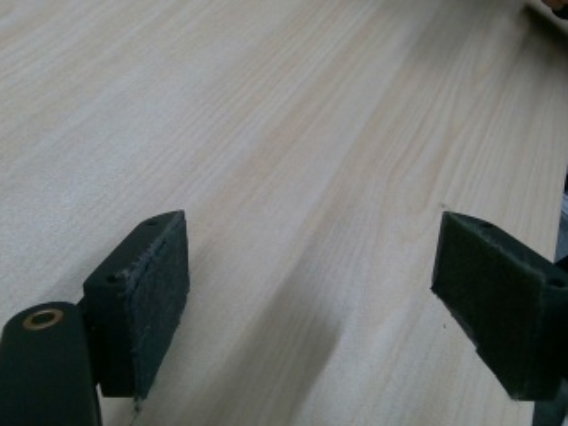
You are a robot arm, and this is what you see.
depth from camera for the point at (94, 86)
roughly 13.1cm
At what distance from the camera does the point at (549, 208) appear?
roughly 19.4cm
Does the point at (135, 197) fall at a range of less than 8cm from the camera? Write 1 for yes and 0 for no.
0
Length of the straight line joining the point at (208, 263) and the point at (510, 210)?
roughly 14.7cm
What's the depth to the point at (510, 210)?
roughly 18.4cm
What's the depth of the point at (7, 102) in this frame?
roughly 11.8cm
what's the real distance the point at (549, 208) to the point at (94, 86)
roughly 21.3cm
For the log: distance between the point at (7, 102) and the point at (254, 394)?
roughly 11.7cm
